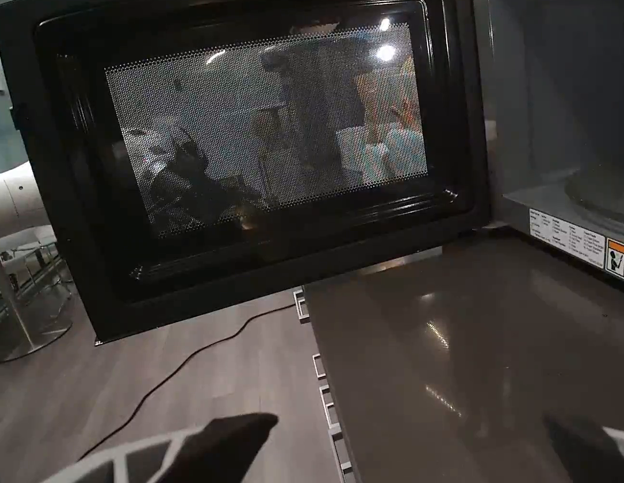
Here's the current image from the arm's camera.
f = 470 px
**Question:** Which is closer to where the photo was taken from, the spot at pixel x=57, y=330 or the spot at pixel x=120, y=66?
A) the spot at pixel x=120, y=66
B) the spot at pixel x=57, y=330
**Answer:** A

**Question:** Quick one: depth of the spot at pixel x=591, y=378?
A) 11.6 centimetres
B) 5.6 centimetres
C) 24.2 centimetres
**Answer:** C

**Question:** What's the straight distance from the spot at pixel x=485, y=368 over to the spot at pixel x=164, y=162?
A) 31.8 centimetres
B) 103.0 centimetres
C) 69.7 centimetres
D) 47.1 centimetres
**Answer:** A

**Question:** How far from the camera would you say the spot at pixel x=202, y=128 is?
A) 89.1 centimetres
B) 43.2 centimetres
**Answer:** B

